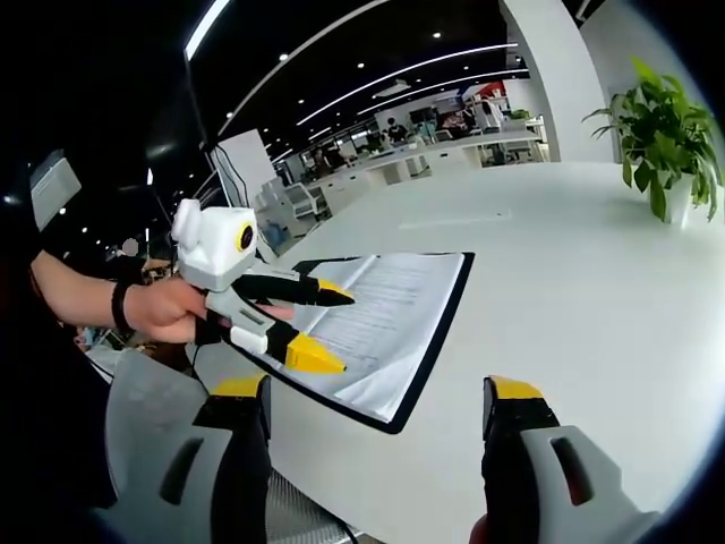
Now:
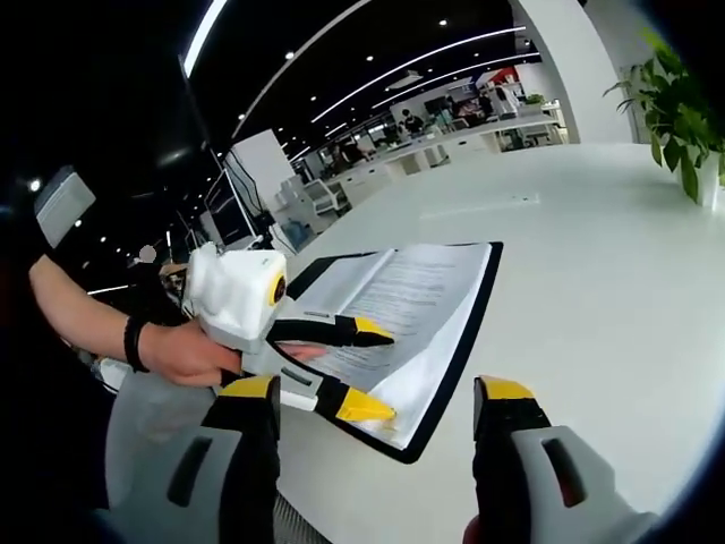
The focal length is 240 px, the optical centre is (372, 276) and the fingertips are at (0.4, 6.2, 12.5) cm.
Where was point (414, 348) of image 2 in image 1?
[394, 341]
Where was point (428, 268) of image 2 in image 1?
[407, 272]
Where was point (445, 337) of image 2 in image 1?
[421, 333]
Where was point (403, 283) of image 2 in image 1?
[384, 285]
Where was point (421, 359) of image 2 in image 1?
[401, 351]
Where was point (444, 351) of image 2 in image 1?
[420, 346]
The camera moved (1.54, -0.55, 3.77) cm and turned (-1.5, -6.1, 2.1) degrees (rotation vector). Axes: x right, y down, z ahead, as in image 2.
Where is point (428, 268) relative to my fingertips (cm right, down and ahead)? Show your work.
Match in image 1: (407, 272)
Lens distortion: small
Without the rotation = (407, 272) rotated by (1.5, 6.1, -2.1) degrees = (433, 264)
Shift in x = 433 − 428 = 5 px, too small to triangulate
Estimated depth ≈ 34.6 cm
Right of the camera ≈ 8.3 cm
Down from the camera ≈ -1.3 cm
From the fingertips = (right, down, depth) − fingertips = (8.3, -1.3, 34.6) − (0.4, 6.2, 12.5) = (7.9, -7.5, 22.1) cm
Between the fingers? no
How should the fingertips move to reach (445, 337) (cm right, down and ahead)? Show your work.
Match in image 1: (421, 333)
Lens distortion: too large to triangulate
Estimated depth ≈ 23.0 cm
Right of the camera ≈ 7.4 cm
Down from the camera ≈ 6.1 cm
From the fingertips = (right, down, depth) − fingertips = (7.4, 6.1, 23.0) − (0.4, 6.2, 12.5) = (7.0, -0.1, 10.5) cm
Between the fingers? no
